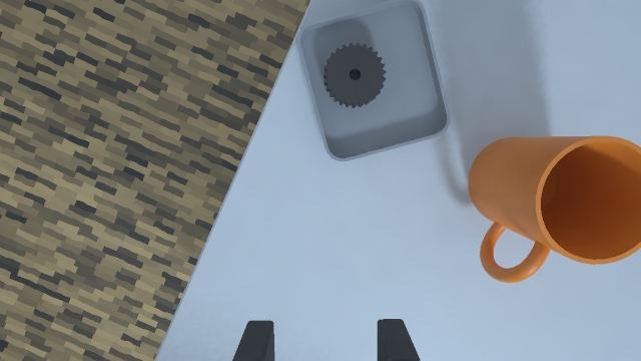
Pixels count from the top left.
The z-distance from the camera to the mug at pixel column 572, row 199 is 32.8 cm.
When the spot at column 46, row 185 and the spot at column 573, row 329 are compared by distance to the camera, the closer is the spot at column 573, row 329.
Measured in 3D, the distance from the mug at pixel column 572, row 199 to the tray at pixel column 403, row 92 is 15.6 cm.
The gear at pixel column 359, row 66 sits 32.5 cm from the camera.
